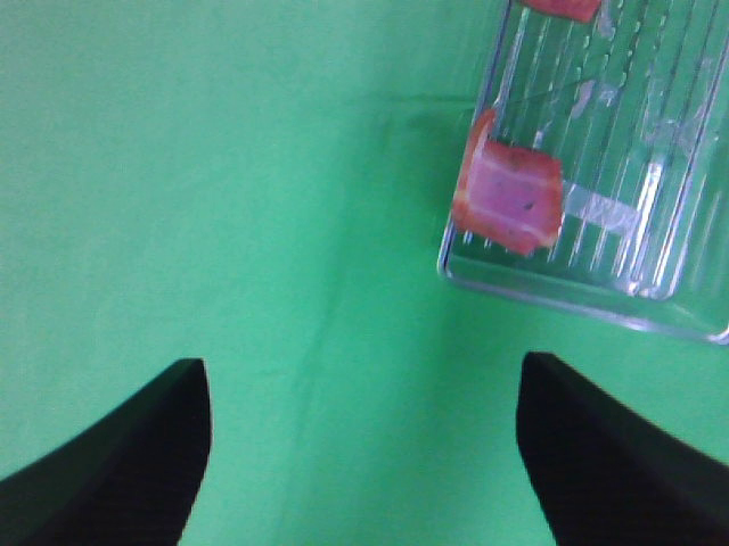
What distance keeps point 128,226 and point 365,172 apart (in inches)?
5.05

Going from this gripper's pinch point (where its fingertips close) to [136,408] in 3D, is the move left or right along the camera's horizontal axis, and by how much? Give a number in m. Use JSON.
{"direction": "left", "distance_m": 0.037}

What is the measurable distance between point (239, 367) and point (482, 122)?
18.2 centimetres

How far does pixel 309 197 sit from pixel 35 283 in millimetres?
154

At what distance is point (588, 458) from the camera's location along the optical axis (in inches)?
3.56

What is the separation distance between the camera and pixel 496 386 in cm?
30.3

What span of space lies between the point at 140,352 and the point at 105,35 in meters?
0.165

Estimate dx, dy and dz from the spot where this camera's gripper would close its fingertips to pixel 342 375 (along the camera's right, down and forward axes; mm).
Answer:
(-11, 38, 184)

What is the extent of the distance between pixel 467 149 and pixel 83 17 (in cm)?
20.3

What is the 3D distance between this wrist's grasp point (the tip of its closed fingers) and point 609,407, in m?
0.050

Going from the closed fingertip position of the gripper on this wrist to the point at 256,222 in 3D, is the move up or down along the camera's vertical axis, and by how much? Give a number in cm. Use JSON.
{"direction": "up", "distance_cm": 4.5}

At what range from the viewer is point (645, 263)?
29.1cm

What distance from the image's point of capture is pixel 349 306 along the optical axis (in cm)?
30.0

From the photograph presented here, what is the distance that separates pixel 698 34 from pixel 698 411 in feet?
0.633

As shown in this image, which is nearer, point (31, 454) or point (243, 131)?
point (243, 131)

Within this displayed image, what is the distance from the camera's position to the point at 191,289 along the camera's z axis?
0.302 meters

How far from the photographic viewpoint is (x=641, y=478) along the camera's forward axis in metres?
0.074

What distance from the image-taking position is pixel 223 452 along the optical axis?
1.027 feet

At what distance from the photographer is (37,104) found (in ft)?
0.955

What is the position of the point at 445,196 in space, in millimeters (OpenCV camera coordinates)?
(43, -27, 290)

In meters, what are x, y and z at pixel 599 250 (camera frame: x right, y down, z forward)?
(0.122, 0.001, 0.291)

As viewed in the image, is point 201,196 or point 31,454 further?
point 31,454

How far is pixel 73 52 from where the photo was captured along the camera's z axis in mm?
287

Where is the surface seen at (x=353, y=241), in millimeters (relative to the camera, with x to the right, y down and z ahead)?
(-5, -4, 295)
